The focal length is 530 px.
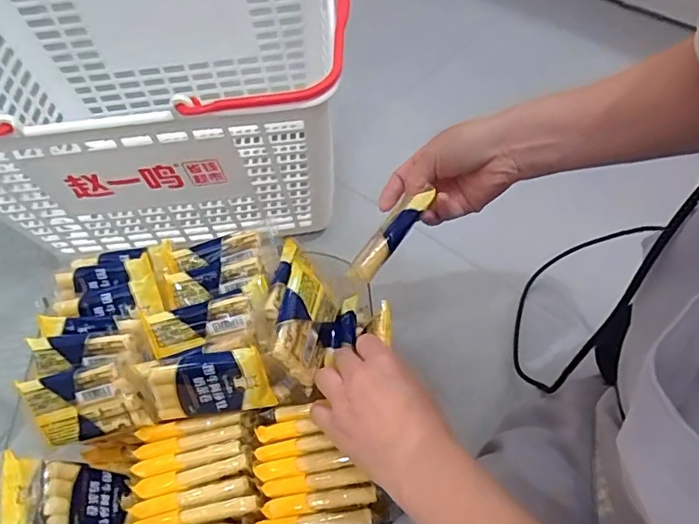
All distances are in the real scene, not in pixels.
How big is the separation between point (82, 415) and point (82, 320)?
0.08 m

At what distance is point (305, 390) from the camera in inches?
17.87

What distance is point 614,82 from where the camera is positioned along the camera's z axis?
0.41 metres

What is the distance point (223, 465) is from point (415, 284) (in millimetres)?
347

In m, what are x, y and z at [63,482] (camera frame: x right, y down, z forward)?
(-0.227, 0.177, 0.426)

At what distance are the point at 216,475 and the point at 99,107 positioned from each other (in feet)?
2.30

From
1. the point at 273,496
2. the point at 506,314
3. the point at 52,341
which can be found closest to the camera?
the point at 273,496

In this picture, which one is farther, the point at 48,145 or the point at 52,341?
the point at 48,145

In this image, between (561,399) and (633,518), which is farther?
(561,399)

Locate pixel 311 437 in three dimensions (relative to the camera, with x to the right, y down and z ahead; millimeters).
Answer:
(-31, 147, 432)

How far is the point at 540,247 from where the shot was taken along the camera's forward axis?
650mm

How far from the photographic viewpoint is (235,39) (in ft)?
2.75

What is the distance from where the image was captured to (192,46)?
0.85 metres

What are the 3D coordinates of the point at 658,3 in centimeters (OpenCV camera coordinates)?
(52.2, -43.3, 89.0)

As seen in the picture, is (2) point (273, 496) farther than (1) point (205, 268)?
No

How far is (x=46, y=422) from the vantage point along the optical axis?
452 mm

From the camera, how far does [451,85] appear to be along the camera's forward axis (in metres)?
0.97

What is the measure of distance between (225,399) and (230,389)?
1.3 centimetres

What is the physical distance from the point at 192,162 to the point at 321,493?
379mm

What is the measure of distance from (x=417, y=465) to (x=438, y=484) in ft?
0.06

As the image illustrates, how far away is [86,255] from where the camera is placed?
74.7 cm

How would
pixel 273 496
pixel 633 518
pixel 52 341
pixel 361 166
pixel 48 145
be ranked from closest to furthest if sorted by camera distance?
1. pixel 633 518
2. pixel 273 496
3. pixel 52 341
4. pixel 48 145
5. pixel 361 166

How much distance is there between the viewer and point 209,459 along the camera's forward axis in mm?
435
